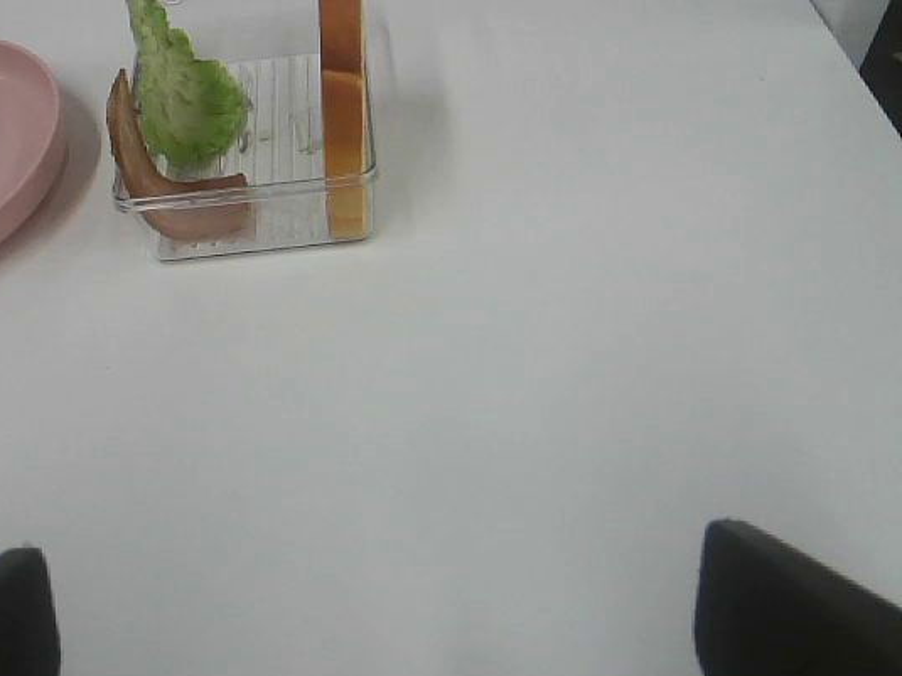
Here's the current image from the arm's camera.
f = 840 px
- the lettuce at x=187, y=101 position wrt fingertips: 3.6 in left, 1.8 in up, 15.9 in forward
